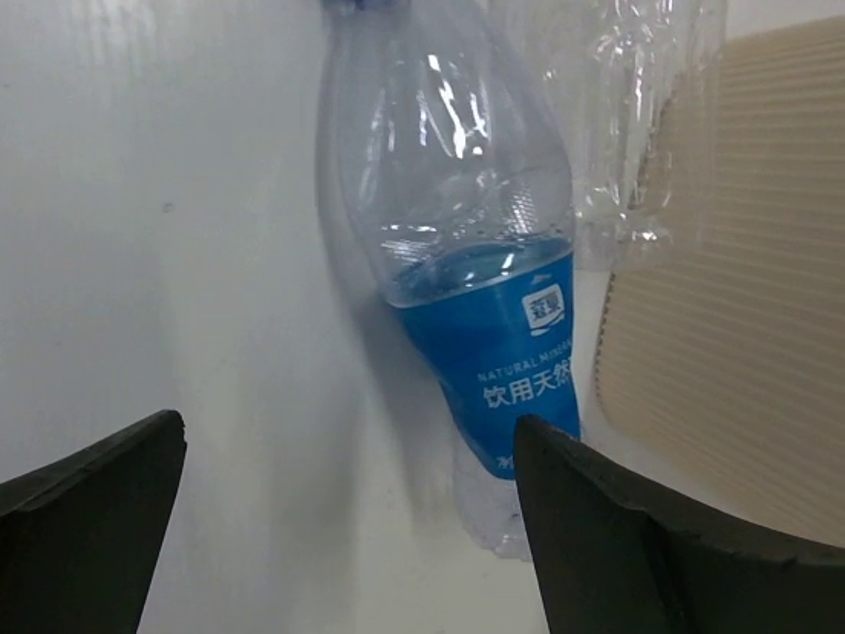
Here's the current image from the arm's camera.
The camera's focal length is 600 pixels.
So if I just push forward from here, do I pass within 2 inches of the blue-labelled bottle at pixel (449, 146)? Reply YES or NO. YES.
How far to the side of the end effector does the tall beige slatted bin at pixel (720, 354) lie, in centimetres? Right: 13.9 centimetres.
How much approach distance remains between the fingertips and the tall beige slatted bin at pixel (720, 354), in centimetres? About 6.4 centimetres.
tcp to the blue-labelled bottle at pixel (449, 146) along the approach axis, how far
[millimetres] About 118 millimetres.
